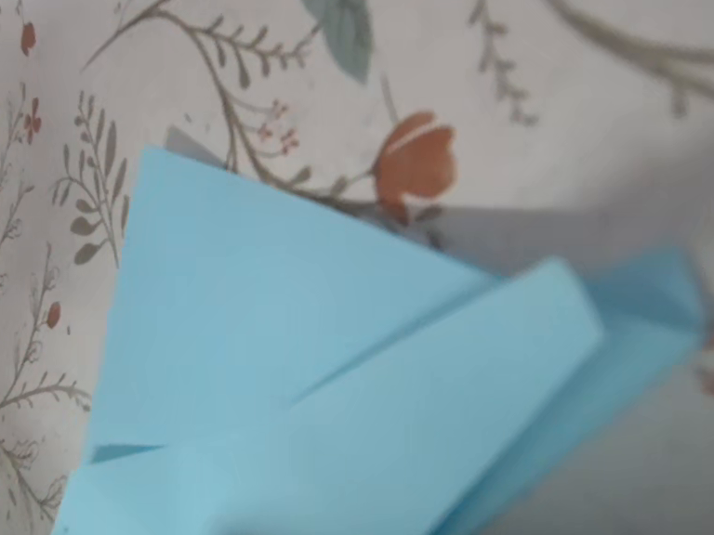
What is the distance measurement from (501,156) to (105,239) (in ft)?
0.289

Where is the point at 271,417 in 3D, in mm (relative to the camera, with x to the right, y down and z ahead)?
(-13, 21, 91)

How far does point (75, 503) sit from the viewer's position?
12.3cm

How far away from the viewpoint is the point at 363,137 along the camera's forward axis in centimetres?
8.6

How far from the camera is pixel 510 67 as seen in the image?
0.074 meters

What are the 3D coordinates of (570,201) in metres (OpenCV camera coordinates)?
(0.019, -0.006, 0.069)

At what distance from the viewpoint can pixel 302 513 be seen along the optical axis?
8.5 cm

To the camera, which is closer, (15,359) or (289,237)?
(289,237)

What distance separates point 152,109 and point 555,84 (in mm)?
78

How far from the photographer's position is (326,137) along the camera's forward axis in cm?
9.0

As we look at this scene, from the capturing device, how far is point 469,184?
76mm

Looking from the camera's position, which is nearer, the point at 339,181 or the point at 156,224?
the point at 339,181

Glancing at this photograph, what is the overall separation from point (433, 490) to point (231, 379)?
0.037 m

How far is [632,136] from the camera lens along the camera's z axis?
66mm

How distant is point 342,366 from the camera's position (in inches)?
3.32

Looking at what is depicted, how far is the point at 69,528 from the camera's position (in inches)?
4.91

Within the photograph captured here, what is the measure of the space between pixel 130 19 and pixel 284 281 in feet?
0.243

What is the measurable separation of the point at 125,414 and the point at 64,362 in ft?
0.104

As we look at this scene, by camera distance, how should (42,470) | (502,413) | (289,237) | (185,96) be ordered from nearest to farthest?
(502,413) → (289,237) → (185,96) → (42,470)

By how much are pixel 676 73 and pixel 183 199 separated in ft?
0.239

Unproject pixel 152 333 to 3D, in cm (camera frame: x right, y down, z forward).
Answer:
(-3.9, 1.2, 11.3)

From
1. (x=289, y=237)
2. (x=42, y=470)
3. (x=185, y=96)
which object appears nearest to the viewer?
(x=289, y=237)

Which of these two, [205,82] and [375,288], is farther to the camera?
[205,82]
